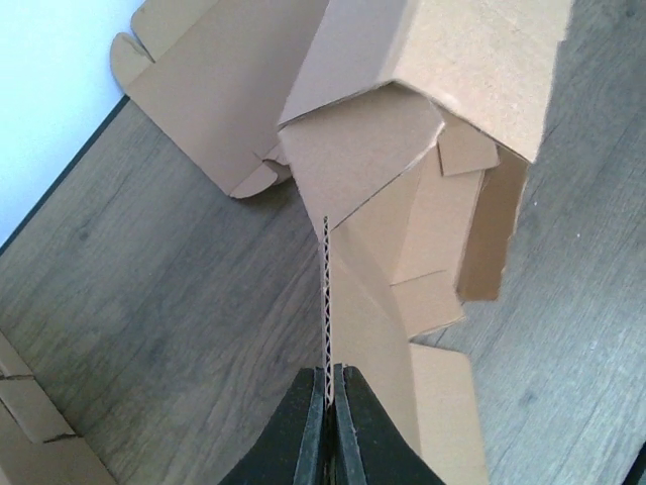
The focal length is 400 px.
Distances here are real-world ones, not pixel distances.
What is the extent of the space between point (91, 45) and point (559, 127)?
1.926ft

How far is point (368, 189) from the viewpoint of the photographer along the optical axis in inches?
5.53

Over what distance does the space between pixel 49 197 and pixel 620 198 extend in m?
0.689

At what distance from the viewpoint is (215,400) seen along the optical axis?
0.409 meters

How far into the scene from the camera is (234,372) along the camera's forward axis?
1.355 feet

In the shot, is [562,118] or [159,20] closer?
[562,118]

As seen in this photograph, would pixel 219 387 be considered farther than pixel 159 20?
No

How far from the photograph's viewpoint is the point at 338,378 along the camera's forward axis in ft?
0.271

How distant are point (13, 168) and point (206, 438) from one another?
0.434 meters

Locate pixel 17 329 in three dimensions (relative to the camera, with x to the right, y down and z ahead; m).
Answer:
(-0.387, 0.105, 0.488)

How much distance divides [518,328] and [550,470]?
0.119 metres

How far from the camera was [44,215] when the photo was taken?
20.97 inches

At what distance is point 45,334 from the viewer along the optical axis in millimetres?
476

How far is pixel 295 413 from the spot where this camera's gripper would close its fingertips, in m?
0.029

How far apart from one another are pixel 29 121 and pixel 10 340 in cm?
27.8

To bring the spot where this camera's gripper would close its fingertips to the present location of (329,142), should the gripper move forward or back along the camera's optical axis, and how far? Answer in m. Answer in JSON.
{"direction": "forward", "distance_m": 0.057}

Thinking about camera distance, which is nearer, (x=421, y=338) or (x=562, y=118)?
(x=421, y=338)

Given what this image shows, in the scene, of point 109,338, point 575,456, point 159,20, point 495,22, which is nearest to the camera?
point 495,22

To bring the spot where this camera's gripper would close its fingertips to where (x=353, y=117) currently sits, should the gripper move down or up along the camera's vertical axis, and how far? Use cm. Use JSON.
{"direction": "up", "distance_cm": 8.3}

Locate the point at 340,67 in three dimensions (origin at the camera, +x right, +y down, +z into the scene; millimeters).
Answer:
(5, -71, 157)

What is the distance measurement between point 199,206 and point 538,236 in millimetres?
379

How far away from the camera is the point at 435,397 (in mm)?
361

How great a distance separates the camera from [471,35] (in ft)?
0.457

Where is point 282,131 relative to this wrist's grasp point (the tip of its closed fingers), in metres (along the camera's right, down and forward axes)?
(-0.020, -0.083, 0.072)

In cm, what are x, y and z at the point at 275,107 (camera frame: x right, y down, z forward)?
(-6.5, -17.3, 49.5)

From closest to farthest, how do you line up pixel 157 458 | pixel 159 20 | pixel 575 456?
pixel 575 456 → pixel 157 458 → pixel 159 20

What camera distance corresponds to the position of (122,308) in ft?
1.524
